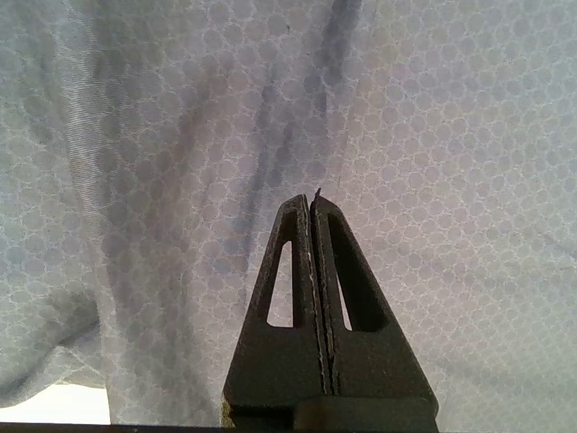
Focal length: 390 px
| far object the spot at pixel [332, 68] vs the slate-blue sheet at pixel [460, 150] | The slate-blue sheet at pixel [460, 150]. |
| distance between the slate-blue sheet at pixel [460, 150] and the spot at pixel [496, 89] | 27 mm. |
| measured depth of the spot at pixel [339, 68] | 140 mm. |
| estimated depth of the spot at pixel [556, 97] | 165 mm. |
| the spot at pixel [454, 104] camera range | 156 mm. |
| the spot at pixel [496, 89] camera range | 158 mm. |
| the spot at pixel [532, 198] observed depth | 175 mm. |
